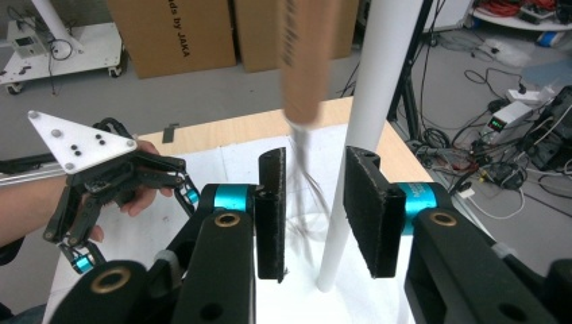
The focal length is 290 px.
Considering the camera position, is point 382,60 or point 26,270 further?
point 26,270

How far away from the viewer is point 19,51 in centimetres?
183.6

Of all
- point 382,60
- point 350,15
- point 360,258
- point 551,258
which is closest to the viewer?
point 382,60

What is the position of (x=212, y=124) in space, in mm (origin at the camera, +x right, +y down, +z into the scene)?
(-152, -76, 610)

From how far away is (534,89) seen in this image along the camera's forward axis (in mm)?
1699

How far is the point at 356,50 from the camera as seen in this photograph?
81.15 inches

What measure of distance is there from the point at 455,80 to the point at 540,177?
76.2cm

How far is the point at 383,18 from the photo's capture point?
0.115 m

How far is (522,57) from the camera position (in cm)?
192.8

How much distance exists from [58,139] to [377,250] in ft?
0.967

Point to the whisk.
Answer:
(305, 101)

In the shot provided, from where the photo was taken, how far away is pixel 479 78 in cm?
179.2

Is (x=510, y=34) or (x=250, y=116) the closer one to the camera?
(x=250, y=116)

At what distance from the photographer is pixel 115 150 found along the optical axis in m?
0.275

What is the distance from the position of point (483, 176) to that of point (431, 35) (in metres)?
1.181

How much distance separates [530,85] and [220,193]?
7.396ft

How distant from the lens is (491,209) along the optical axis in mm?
1181

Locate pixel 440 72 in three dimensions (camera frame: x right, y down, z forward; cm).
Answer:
(98.1, -56.6, 184.9)
